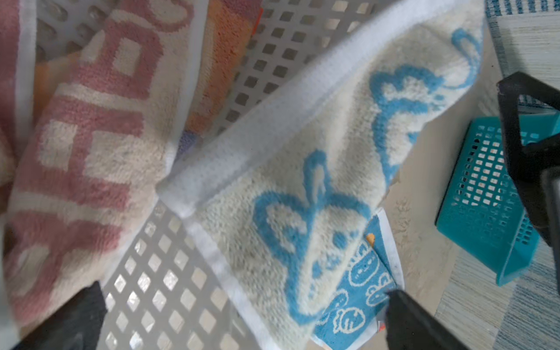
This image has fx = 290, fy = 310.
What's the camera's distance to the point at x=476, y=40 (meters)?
Approximately 0.133 m
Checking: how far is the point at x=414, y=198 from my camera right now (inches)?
Approximately 18.8 in
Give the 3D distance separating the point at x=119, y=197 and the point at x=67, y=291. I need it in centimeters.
Approximately 3.5 cm
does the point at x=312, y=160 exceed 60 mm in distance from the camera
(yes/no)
Yes
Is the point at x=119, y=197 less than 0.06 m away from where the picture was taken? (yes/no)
No
